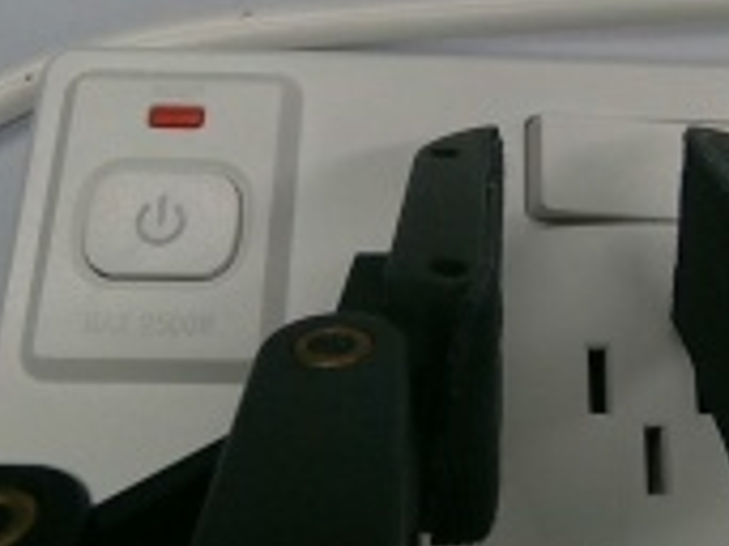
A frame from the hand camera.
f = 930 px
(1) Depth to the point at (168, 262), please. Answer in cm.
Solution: 11.3 cm.
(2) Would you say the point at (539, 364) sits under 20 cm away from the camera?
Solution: Yes.
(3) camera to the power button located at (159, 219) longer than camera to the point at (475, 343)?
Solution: Yes.
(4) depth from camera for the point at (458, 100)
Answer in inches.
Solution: 4.7 in.
